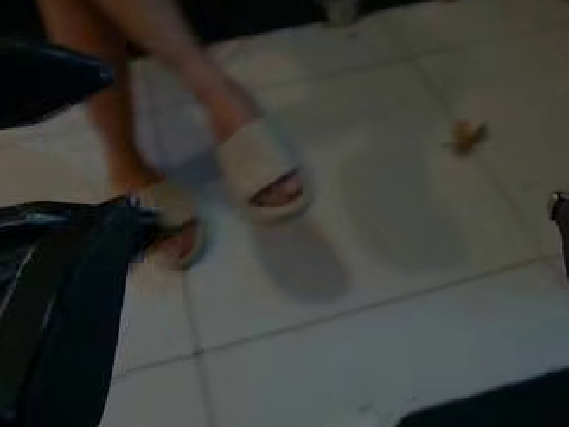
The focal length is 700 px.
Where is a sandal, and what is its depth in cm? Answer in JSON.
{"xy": [255, 159], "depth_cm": 91.5}
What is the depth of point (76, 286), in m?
0.083
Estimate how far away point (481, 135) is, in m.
1.269
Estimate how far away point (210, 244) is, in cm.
111.4
